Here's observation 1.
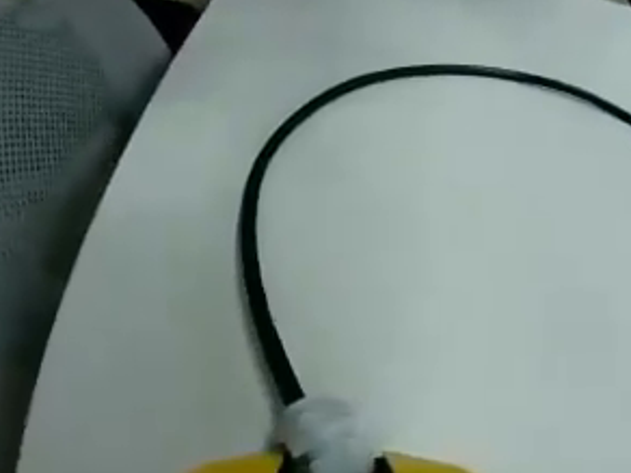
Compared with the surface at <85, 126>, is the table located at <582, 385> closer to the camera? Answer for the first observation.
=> yep
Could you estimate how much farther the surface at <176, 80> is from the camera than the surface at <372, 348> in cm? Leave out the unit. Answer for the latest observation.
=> 11.4
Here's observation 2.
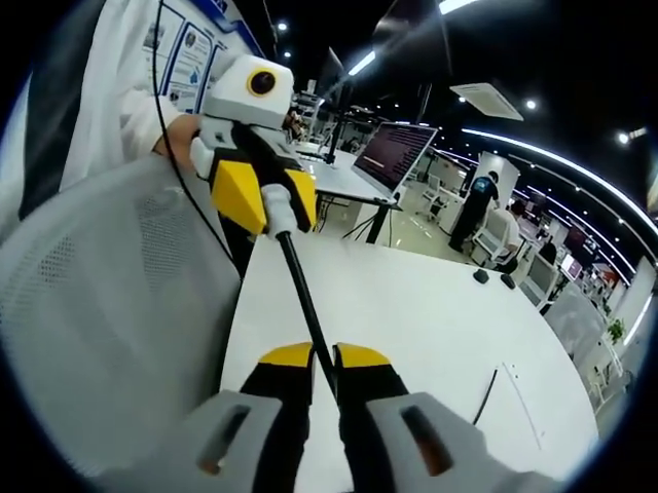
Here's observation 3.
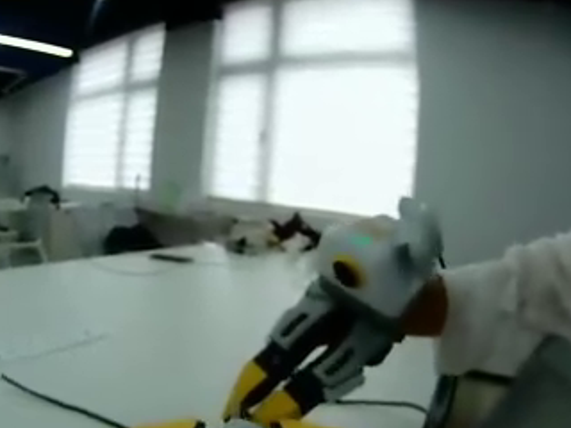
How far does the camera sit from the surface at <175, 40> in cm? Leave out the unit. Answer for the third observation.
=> 322.2
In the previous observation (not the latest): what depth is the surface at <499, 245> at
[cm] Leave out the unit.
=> 204.6
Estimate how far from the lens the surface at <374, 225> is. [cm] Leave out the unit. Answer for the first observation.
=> 18.4
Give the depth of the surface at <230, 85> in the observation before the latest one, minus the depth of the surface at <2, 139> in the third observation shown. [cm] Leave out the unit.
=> -467.1
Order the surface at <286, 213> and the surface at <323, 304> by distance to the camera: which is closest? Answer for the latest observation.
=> surface at <323, 304>
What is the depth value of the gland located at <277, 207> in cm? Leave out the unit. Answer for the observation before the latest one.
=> 11.6
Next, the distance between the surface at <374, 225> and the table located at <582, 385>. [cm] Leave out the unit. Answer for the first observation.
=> 10.3
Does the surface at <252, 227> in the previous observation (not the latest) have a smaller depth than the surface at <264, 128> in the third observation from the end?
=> yep
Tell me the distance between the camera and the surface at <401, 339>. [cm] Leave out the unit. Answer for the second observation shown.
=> 35.6
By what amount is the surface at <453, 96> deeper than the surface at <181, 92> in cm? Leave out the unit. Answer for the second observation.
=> 157.2
